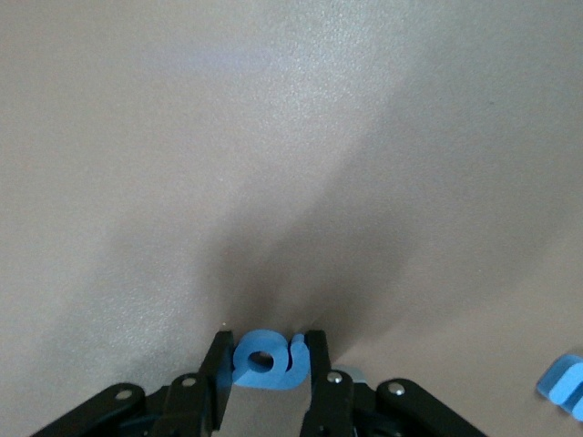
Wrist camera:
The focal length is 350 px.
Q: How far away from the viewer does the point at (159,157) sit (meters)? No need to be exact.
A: 0.15 m
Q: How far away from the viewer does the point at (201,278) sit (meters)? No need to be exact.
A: 0.15 m
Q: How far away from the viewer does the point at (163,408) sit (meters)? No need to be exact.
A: 0.11 m
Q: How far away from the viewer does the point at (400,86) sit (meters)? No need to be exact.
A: 0.14 m
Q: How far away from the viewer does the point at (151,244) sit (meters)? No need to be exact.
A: 0.15 m
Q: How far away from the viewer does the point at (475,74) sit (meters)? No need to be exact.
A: 0.14 m
